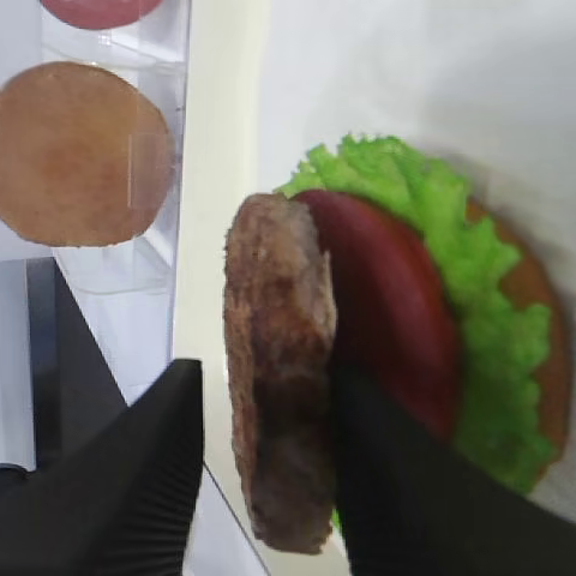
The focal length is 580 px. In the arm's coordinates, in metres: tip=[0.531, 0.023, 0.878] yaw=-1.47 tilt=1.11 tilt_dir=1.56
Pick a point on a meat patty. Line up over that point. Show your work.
Meat patty: pixel (279, 408)
Spot straight below the gripper: (383, 364)
Offset right in the picture ≈ 0.008 m, after correcting for the viewing angle (in raw pixels, the point is left of the landing spot)
Offset up in the picture ≈ 0.000 m
Picture right, in the arm's axes = (cos(yaw), sin(yaw)) = (cos(-1.47), sin(-1.47)) = (0.101, -0.995)
Picture up, in the arm's axes = (-sin(yaw), cos(yaw)) = (0.995, 0.101)
Move = offset right * picture right + offset up * picture up = 0.008 * (0.101, -0.995) + 0.000 * (0.995, 0.101) = (0.001, -0.008) m
Target = tip + move = (0.531, 0.023) + (0.001, -0.008) = (0.532, 0.015) m
Distance to move = sqrt(0.001^2 + (-0.008)^2) = 0.008 m
Lined up already (within 0.02 m)? 0.008 < 0.02, so yes
